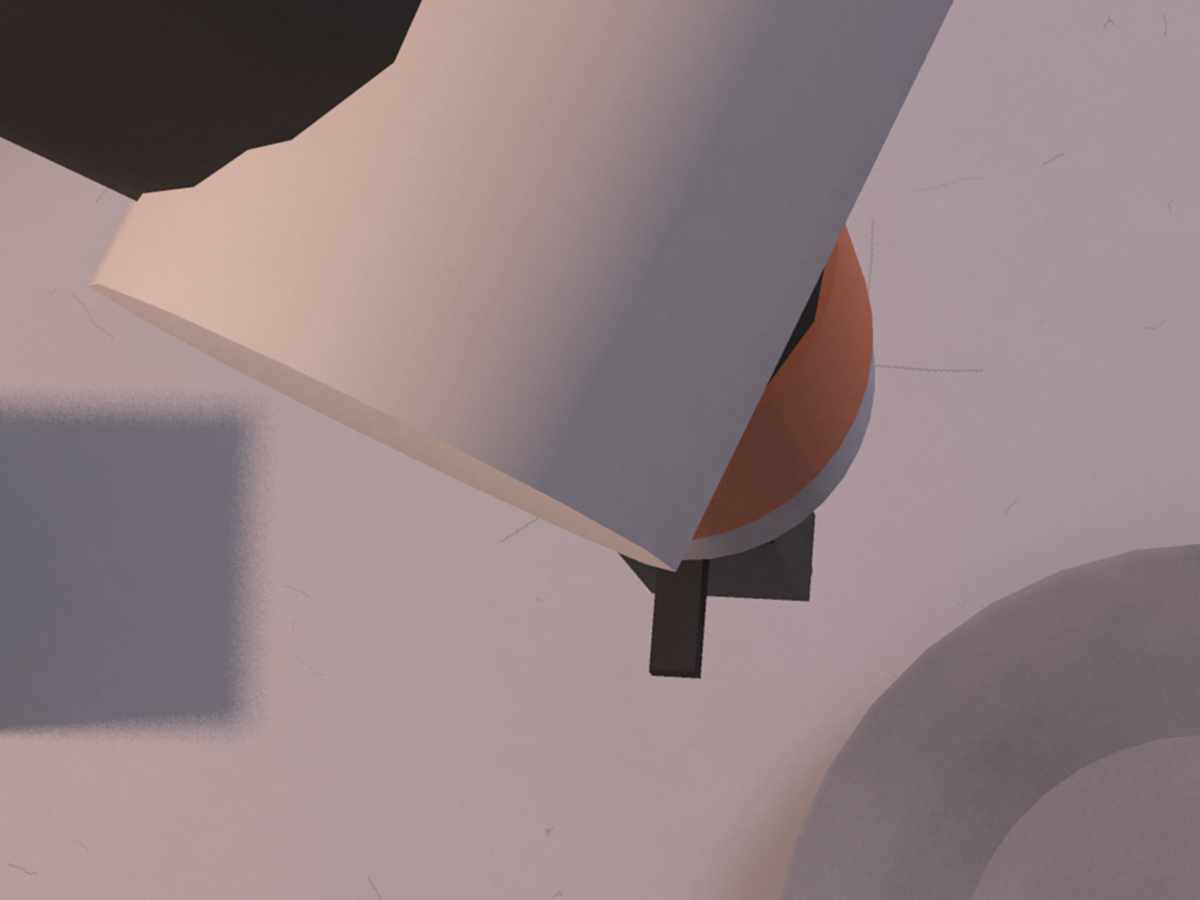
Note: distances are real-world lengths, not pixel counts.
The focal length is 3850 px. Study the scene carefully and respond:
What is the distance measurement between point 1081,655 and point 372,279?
20.07 inches

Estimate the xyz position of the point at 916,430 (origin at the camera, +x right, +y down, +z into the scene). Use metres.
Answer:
(0.082, -0.005, 0.997)

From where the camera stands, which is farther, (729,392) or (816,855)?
(816,855)

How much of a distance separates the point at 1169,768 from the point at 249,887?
23.8cm

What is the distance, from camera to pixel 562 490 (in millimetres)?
504

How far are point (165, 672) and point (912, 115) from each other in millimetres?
241

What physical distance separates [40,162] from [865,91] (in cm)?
51.3

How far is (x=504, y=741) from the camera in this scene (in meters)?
0.99

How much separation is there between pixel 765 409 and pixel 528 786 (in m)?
0.40

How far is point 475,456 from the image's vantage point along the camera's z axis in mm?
499

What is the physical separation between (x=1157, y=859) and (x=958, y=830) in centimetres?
5.2

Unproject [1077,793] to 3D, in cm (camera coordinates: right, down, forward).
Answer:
(12.2, 8.8, 98.6)

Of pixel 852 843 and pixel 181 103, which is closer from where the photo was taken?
pixel 181 103

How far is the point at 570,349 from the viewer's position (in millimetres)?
502

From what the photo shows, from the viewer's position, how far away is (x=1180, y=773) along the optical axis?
986 millimetres

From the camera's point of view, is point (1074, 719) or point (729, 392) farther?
point (1074, 719)

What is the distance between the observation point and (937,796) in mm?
978

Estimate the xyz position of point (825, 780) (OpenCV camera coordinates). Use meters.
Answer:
(0.057, 0.083, 0.968)

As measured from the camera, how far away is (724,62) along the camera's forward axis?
19.90 inches

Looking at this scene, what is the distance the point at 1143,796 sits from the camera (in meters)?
0.99

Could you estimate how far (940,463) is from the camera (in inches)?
39.22
